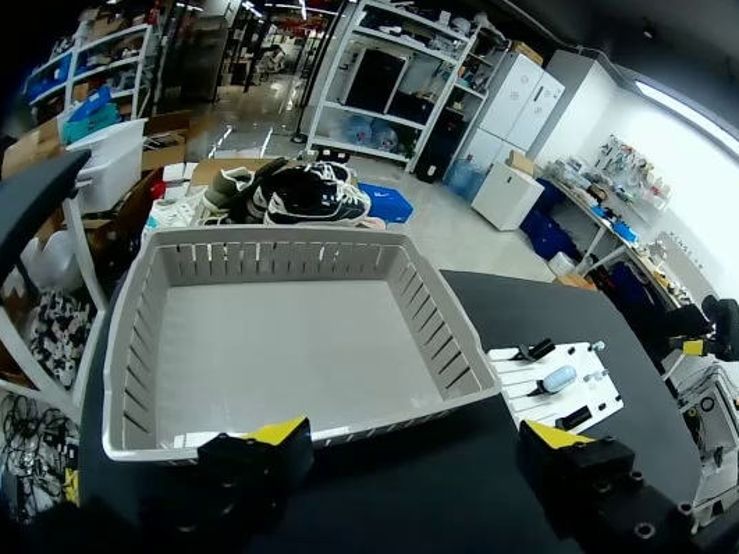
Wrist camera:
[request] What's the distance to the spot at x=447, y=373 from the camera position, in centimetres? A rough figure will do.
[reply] It's roughly 30 centimetres from the lens.
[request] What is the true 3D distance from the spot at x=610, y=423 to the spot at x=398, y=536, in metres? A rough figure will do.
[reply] About 0.42 metres.
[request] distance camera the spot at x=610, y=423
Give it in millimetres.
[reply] Somewhere near 326 millimetres.
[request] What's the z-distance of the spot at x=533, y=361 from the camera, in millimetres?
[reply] Somewhere near 380 millimetres.
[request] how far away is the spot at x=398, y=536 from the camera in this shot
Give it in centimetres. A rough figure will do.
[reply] 18 centimetres from the camera.
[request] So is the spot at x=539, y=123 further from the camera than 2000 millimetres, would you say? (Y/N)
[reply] Y
